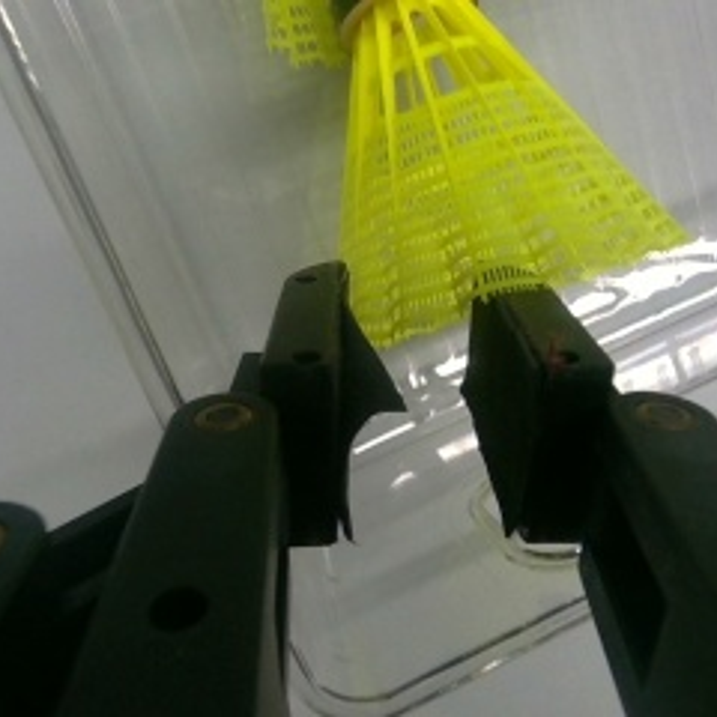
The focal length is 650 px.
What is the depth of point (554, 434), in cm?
8.0
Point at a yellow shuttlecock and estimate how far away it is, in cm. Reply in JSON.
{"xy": [303, 37], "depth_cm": 11.7}
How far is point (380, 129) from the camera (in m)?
0.101
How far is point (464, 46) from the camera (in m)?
0.100
